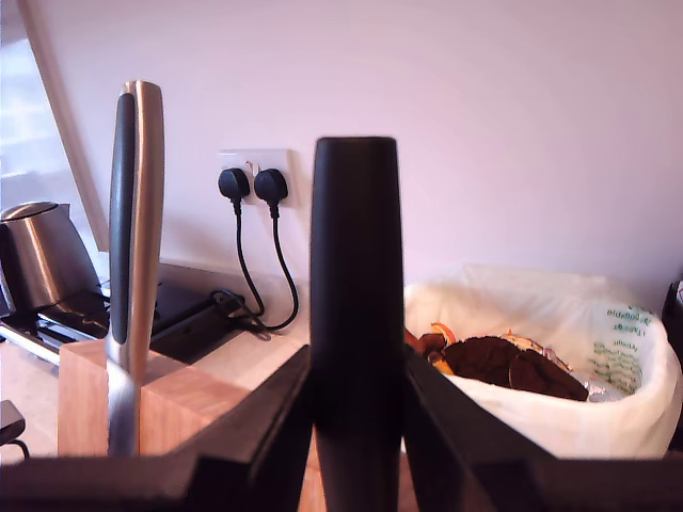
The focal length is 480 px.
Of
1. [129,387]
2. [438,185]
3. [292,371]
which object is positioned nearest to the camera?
[292,371]

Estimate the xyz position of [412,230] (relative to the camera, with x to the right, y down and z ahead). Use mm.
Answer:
(81, -32, 608)

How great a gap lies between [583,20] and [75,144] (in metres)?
0.938

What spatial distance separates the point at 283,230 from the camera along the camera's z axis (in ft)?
2.433

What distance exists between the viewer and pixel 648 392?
12.69 inches

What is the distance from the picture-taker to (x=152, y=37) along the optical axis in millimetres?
748

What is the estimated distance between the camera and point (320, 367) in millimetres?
104

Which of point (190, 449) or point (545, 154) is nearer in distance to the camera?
point (190, 449)

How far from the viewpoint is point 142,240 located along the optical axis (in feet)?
0.704

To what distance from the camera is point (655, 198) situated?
44.5 cm

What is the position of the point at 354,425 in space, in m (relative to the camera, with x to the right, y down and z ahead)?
(0.001, 0.036, 0.102)

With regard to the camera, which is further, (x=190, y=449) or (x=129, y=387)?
(x=129, y=387)

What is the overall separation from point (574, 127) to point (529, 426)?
0.287 m

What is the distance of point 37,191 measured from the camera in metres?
1.122

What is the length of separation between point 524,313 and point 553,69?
232 millimetres

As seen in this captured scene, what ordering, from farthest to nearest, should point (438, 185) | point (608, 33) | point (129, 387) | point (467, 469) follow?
point (438, 185) > point (608, 33) > point (129, 387) > point (467, 469)

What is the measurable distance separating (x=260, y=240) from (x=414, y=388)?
2.257 feet

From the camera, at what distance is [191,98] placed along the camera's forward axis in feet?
2.460

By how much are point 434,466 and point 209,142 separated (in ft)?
2.433

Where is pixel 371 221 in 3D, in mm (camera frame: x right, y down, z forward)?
(5, -7, 98)

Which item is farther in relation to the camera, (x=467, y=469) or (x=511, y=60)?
(x=511, y=60)

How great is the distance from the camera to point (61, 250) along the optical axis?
2.902ft

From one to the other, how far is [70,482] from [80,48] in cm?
100.1
